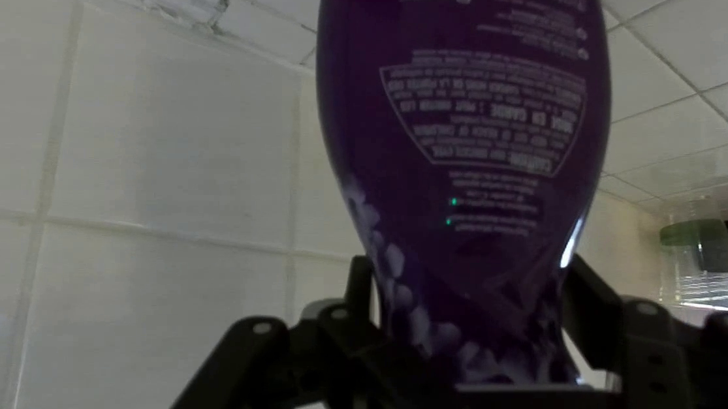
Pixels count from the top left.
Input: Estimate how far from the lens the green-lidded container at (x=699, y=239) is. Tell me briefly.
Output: The green-lidded container at (x=699, y=239) is at a depth of 55.5 cm.
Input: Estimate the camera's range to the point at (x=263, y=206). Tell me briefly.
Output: The z-distance from the camera to the point at (x=263, y=206) is 25.8 cm.
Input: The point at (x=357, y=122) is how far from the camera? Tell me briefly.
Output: The point at (x=357, y=122) lies at roughly 13.9 cm from the camera.
